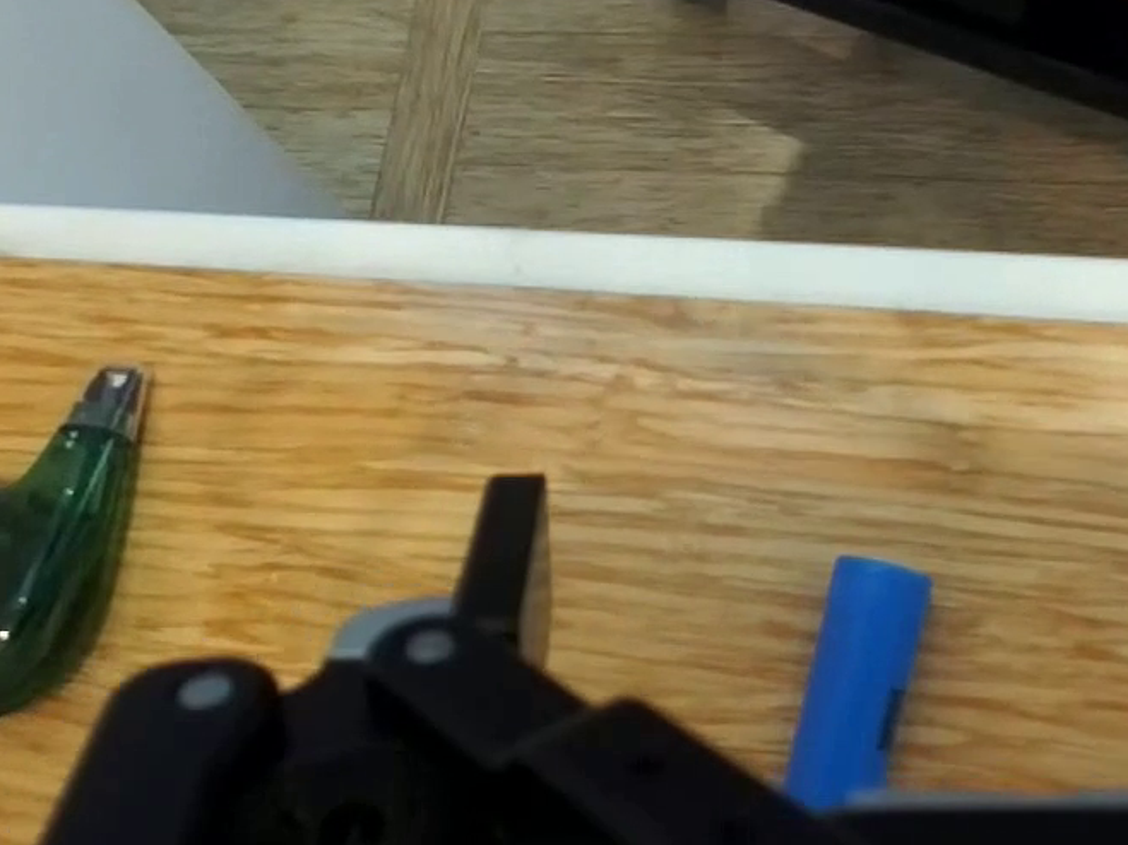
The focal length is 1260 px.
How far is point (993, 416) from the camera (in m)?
0.251
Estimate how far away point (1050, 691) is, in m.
0.234
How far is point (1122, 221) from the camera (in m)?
1.019
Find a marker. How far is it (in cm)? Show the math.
Position in the image: (858, 683)
Edge pixels: (808, 676), (902, 698)
Apparent size = sqrt((902 - 808)^2 + (698 - 676)^2) = 97 px
Actual size: about 1.7 cm
Distance from the camera = focal length * actual size / apparent size = 1260 * 1.7 / 97 = 22.1 cm
